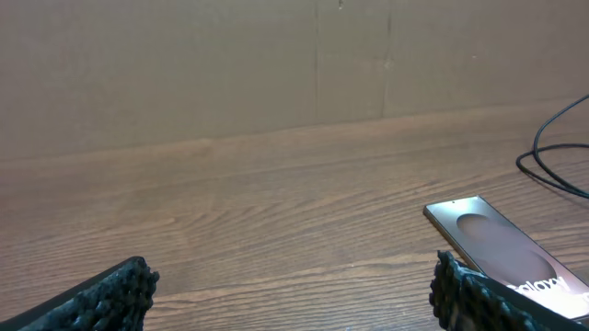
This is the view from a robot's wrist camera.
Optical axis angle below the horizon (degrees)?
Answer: 30 deg
